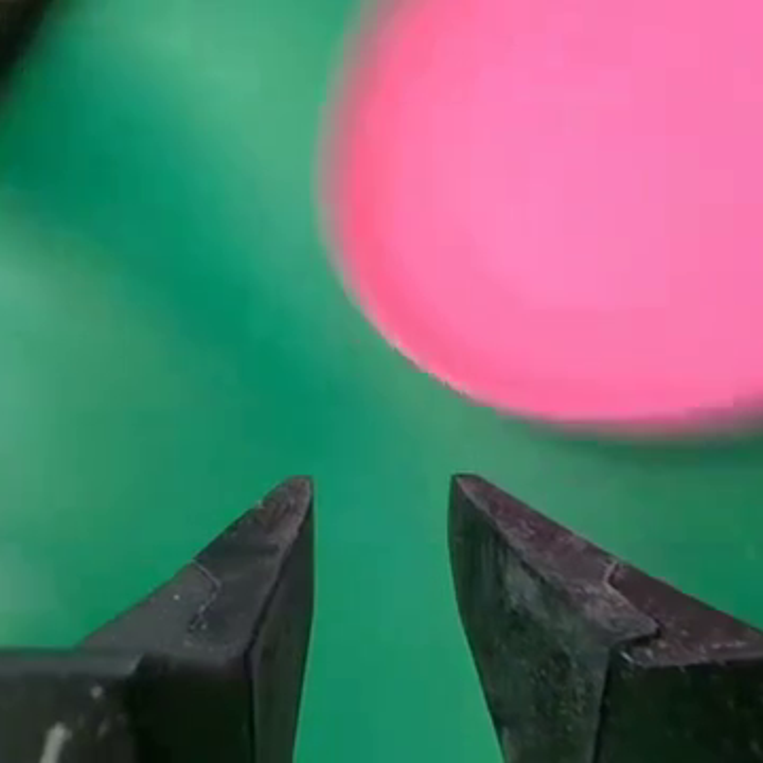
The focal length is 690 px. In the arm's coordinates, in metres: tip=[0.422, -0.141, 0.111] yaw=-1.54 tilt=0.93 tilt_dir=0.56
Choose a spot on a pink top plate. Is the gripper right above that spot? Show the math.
Pink top plate: pixel (668, 191)
Going straight down, the gripper lands at: (590, 583)
Error right in the picture ≈ 0.043 m
Error up in the picture ≈ 0.108 m
Picture right, in the arm's axes = (cos(yaw), sin(yaw)) = (cos(-1.54), sin(-1.54)) = (0.031, -1.000)
Picture up, in the arm's axes = (-sin(yaw), cos(yaw)) = (1.000, 0.031)
Move = error right * picture right + error up * picture up = 0.043 * (0.031, -1.000) + 0.108 * (1.000, 0.031) = (0.109, -0.040) m
New position = tip + move = (0.422, -0.141) + (0.109, -0.040) = (0.531, -0.181) m
Length of the move = sqrt(0.109^2 + (-0.040)^2) = 0.116 m
Lined up (within 0.02 m)? 0.116 >= 0.02, so no
